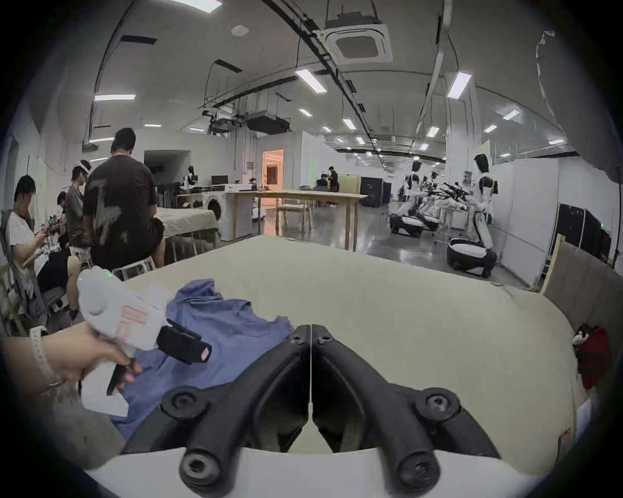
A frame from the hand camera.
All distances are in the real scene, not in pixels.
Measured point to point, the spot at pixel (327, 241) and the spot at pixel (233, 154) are 668 centimetres apart.
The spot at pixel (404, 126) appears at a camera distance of 633 centimetres.
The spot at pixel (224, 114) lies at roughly 524 centimetres from the camera.
